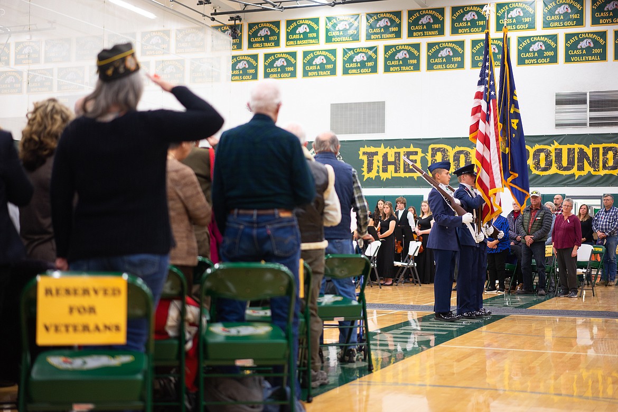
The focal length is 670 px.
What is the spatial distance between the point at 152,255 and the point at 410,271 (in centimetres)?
1115

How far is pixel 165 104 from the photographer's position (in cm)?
1288

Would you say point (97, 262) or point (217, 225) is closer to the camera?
point (97, 262)

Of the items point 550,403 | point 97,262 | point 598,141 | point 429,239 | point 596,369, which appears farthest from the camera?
point 598,141

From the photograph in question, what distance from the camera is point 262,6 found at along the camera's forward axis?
16781mm

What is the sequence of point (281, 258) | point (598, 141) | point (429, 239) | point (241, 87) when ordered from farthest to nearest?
point (241, 87)
point (598, 141)
point (429, 239)
point (281, 258)

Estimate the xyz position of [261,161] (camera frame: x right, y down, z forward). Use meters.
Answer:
(-0.22, -0.21, 3.14)

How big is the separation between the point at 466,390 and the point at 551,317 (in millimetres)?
4433

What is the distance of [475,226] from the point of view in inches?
303

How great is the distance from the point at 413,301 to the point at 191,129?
777cm

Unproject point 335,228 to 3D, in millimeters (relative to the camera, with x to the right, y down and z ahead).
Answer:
(189, 161, 4848)

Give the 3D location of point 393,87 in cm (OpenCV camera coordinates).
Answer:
(207, -290, 1633)

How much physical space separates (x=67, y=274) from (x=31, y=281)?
0.14 metres

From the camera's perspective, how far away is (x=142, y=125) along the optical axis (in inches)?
89.6

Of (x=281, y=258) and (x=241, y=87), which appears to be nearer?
(x=281, y=258)

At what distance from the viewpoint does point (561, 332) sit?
6.82 m

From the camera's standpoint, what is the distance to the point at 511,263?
486 inches

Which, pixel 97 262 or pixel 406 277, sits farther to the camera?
pixel 406 277

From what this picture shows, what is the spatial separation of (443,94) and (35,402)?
1468 cm

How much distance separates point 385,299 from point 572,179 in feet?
23.0

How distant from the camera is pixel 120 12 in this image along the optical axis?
11.6 meters

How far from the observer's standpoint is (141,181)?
227 centimetres

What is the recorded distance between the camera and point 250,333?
9.57 ft
